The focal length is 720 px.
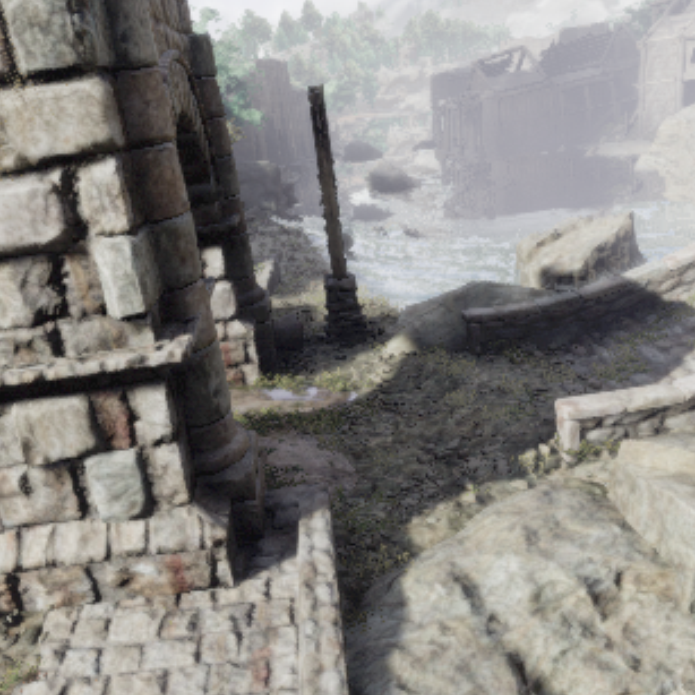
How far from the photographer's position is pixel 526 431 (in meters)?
9.62

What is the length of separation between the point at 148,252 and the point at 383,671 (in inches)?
151

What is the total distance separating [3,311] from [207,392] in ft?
6.52

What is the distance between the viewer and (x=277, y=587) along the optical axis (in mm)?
6485

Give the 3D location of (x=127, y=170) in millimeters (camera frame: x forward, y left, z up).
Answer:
(5714, 1807, 1445)

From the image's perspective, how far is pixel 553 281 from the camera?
19413 millimetres

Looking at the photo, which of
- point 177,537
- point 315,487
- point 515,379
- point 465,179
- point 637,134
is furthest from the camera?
point 465,179

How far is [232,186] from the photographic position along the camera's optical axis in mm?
11684

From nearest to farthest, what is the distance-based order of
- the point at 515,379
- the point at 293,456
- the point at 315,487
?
the point at 315,487
the point at 293,456
the point at 515,379

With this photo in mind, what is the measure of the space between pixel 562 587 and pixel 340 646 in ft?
7.22

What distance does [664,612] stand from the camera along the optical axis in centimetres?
665

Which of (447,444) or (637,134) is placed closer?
(447,444)

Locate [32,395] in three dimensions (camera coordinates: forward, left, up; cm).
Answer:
(595, 270, -40)

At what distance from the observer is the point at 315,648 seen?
562 centimetres

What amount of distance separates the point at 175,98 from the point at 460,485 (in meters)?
5.67

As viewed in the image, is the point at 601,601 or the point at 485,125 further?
the point at 485,125

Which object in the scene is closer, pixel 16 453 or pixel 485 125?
pixel 16 453

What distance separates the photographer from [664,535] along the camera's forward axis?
7.10 meters

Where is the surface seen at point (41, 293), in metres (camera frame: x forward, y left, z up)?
(5.68, 2.51, 0.45)

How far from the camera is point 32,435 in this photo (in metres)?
5.99

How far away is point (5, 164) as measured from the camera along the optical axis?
17.2ft

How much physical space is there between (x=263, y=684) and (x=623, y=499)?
172 inches

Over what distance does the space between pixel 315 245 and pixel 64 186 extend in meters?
25.4
